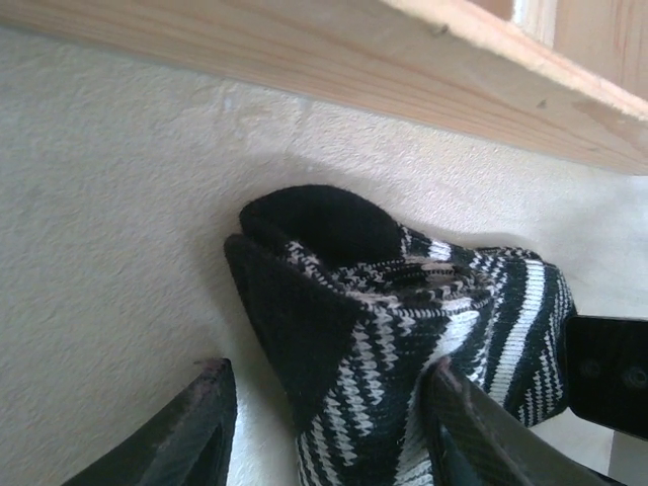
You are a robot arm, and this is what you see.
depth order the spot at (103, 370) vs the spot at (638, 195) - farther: spot at (638, 195)
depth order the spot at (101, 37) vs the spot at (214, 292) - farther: spot at (214, 292)
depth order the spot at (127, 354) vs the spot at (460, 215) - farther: spot at (460, 215)
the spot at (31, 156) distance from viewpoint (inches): 3
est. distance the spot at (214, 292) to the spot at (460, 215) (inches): 4
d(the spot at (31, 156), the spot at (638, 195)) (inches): 12
